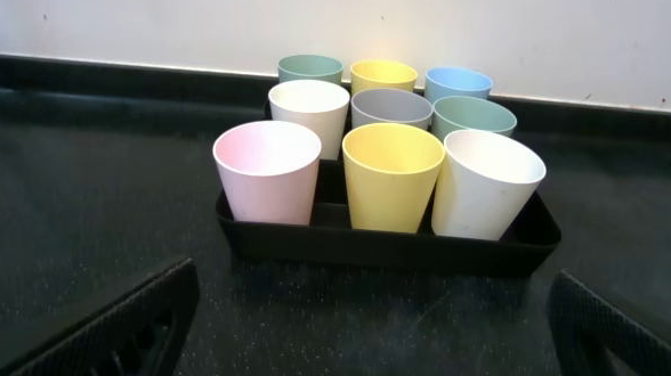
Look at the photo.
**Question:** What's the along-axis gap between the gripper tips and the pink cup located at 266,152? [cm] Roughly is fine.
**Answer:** 20

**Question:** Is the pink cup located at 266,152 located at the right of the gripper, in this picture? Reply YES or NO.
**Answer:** NO

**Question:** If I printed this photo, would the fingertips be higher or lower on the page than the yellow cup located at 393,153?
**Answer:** lower

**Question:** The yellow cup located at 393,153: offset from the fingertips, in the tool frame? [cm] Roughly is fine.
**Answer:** right: 2, then down: 5, then forward: 22

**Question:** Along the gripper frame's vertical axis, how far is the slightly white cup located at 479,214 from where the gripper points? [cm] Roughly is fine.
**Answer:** down: 7

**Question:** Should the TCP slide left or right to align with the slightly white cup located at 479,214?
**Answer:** right

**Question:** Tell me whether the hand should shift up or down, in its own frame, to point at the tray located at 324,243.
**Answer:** down

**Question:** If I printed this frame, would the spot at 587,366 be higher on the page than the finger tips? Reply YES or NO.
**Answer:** NO

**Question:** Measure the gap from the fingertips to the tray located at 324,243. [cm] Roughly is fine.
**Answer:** 18

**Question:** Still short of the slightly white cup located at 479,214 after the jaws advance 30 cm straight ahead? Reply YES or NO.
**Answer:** NO

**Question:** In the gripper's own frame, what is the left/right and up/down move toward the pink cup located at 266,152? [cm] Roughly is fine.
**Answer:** left: 8, then down: 5

